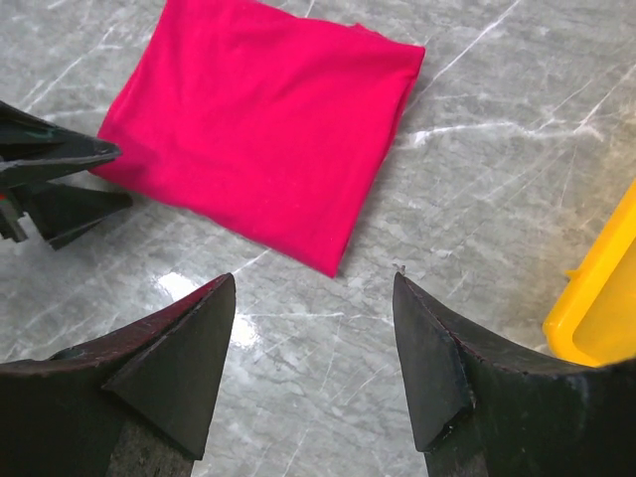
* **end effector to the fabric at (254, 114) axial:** 22.9 cm
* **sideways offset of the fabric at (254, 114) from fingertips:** left 6.1 cm
